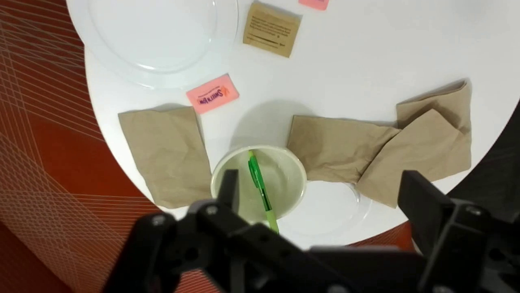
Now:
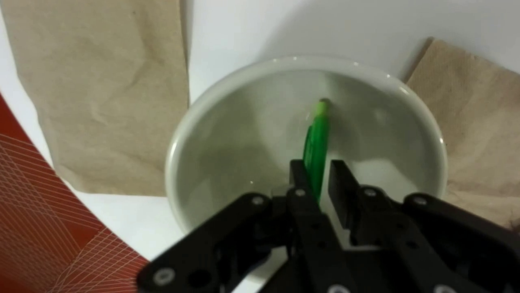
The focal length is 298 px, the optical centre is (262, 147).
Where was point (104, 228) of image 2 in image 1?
hidden
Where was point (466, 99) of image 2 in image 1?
[316, 131]
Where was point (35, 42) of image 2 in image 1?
[143, 154]
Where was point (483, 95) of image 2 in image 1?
[321, 129]
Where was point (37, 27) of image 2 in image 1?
[144, 149]
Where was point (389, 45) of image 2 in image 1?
[279, 121]
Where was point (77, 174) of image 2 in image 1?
[168, 202]
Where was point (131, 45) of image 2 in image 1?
[181, 146]
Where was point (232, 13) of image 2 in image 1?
[217, 125]
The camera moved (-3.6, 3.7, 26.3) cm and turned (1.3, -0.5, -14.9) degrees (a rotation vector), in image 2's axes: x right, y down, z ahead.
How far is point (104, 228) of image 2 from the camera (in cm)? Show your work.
Match in image 1: hidden, so can't triangulate
Estimated depth: about 61.8 cm
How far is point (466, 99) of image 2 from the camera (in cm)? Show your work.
Match in image 1: (316, 131)
Lens distortion: small
With the camera's turn undone = (316, 131) rotated by (-1.3, 0.5, 14.9) degrees = (320, 152)
Disparity in x = 320 - 466 = -146 px
Pixels from centre = 320 - 262 = 58 px
Depth = (focal length * move right - pixels from centre * move ahead) / disparity = (298 * (-3.6) - 58 * 26.3) / (-146) = (-1072.8 - 1525.4) / (-146) = -2598.2 / (-146) = 17.8 cm
